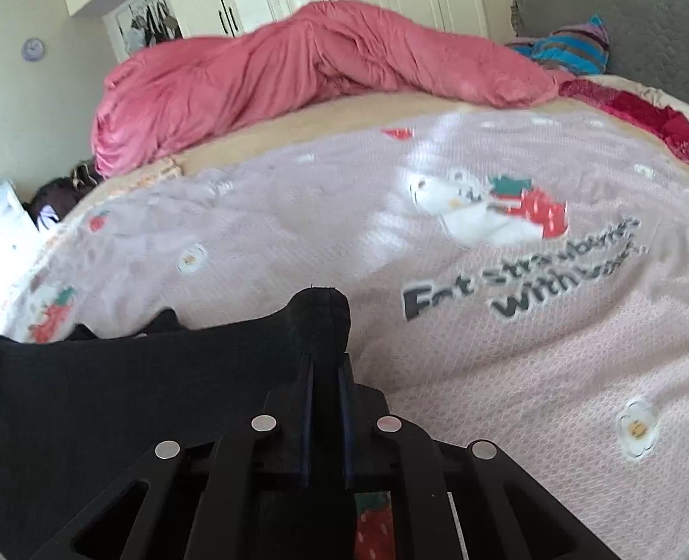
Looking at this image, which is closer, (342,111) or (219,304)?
(219,304)

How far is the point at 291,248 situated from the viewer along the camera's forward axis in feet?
0.860

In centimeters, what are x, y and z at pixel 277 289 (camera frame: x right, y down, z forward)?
(-4.9, 0.7, 22.6)

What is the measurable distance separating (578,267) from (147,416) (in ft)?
0.950

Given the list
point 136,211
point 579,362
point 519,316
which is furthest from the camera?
point 136,211

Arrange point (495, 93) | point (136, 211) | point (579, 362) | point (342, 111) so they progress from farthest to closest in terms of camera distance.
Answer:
1. point (342, 111)
2. point (495, 93)
3. point (136, 211)
4. point (579, 362)

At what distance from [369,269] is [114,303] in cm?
26.6

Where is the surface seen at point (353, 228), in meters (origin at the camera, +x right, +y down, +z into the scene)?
(0.008, -0.044, 0.264)

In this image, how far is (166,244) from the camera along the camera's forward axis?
32.2cm

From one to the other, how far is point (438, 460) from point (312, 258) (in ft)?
0.651

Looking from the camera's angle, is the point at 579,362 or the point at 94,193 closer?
the point at 579,362

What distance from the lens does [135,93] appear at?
80.4cm

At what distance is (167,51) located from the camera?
0.816 meters

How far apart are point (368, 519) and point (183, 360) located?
11.8cm

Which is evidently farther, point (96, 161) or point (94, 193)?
point (96, 161)

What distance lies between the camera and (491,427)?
125 millimetres

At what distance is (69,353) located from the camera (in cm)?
15.0

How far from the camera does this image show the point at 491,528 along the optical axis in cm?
4.2

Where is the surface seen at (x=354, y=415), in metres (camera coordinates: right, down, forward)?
(0.003, 0.037, 0.080)

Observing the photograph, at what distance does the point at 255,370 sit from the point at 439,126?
468 mm

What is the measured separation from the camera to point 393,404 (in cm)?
14.6

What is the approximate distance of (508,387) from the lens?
13.6 centimetres

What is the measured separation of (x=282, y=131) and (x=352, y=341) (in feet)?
2.141
